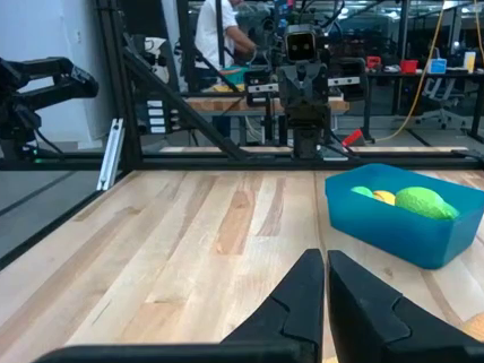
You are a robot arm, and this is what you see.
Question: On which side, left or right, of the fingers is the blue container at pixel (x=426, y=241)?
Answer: right

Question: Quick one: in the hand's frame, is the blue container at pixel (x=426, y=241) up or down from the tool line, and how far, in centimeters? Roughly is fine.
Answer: 13 cm down

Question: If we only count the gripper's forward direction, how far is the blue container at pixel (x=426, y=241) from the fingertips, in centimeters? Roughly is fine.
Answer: 28 cm

